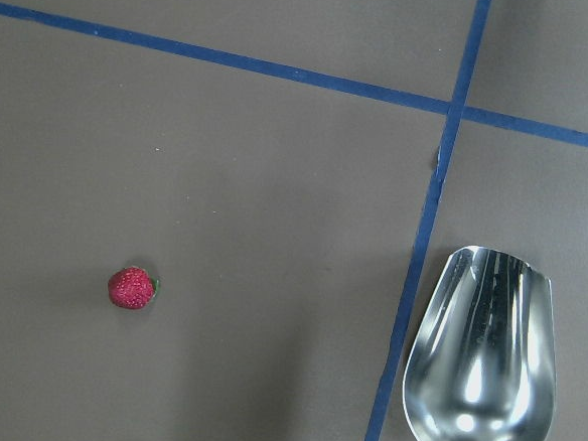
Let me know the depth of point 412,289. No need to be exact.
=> Around 34 centimetres
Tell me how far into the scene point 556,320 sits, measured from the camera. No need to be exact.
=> Around 33 centimetres
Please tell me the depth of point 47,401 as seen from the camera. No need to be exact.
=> Around 37 centimetres
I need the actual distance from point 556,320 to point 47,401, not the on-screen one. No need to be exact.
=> Around 39 centimetres
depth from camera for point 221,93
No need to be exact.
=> Around 36 centimetres
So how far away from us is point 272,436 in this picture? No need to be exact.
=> Around 35 centimetres
